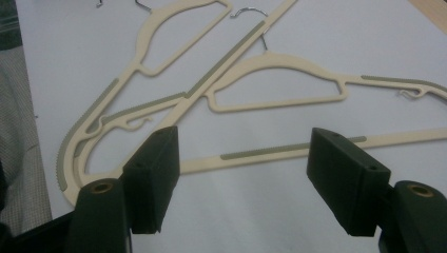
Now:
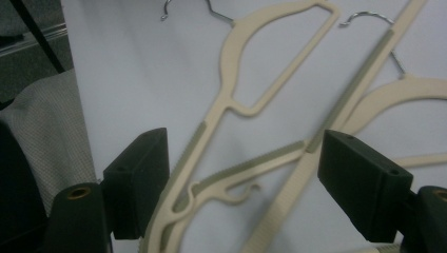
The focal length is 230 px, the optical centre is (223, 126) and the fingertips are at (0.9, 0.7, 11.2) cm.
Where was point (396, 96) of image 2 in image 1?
[257, 65]
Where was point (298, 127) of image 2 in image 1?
[184, 83]
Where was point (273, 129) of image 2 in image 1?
[167, 84]
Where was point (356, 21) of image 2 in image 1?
[243, 14]
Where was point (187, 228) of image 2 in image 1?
[96, 144]
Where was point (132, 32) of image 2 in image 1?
[73, 15]
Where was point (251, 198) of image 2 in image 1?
[143, 127]
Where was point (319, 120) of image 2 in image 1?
[199, 79]
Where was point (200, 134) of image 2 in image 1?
[113, 86]
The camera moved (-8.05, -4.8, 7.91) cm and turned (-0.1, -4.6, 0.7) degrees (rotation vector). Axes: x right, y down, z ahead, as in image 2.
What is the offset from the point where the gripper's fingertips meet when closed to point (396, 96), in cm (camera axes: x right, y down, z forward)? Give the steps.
Match in image 1: (257, 65)
Lens distortion: small
Corrected for the turn = (257, 65) rotated by (0.1, 4.6, -0.7) degrees = (275, 63)
Shift in x = 275 - 396 = -121 px
Pixels from centre = 275 - 223 = 52 px
Depth = (focal length * move right - pixels from centre * move ahead) / shift = (230 * (-8.05) - 52 * 7.91) / (-121) = (-1851.5 - 411.32) / (-121) = -2262.82 / (-121) = 18.7 cm
Right of the camera ~ 14.3 cm
Down from the camera ~ -2.5 cm
Offset = (right, down, depth) - fingertips = (14.3, -2.5, 18.7) - (0.9, 0.7, 11.2) = (13.4, -3.2, 7.5) cm
Is that point where the fingertips would close? no
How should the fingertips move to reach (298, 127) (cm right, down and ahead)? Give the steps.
Match in image 1: (184, 83)
Lens distortion: small
Corrected for the turn = (184, 83) rotated by (0.1, 4.6, -0.7) degrees = (202, 83)
Shift in x = 202 - 298 = -96 px
Pixels from centre = 202 - 223 = -21 px
Depth = (focal length * move right - pixels from centre * move ahead) / shift = (230 * (-8.05) - (-21) * 7.91) / (-96) = (-1851.5 - (-166.11)) / (-96) = -1685.39 / (-96) = 17.6 cm
Right of the camera = (x - centre x) * depth / focal length = (298 - 223) * 17.6 / 230 = 5.7 cm
Down from the camera = (y - centre y) * depth / focal length = (127 - 126) * 17.6 / 230 = 0.1 cm
Offset = (right, down, depth) - fingertips = (5.7, 0.1, 17.6) - (0.9, 0.7, 11.2) = (4.8, -0.6, 6.4) cm
Is that point where the fingertips would close? no
